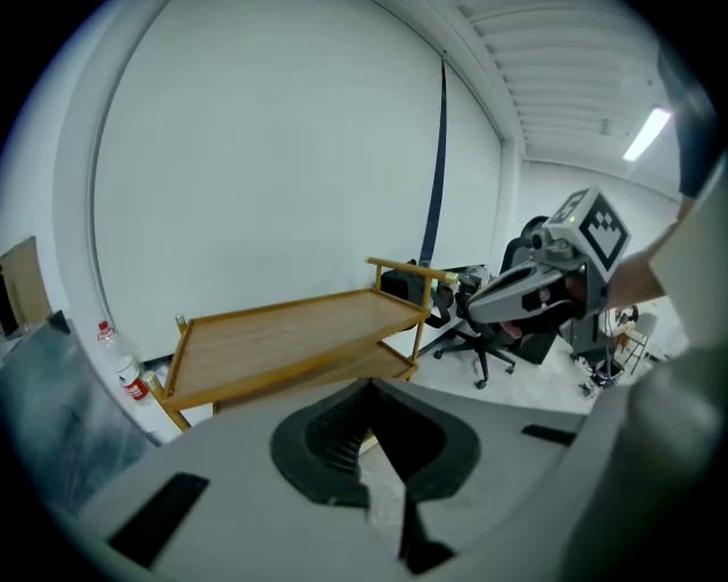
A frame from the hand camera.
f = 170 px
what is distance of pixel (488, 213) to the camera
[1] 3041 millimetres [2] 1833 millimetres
2
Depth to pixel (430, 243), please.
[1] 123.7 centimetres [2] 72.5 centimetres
1
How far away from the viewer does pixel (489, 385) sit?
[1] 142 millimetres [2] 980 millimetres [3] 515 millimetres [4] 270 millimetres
2
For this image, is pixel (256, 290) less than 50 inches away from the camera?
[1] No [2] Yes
2
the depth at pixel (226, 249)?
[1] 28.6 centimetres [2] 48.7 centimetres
2
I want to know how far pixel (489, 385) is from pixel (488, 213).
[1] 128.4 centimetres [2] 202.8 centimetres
2
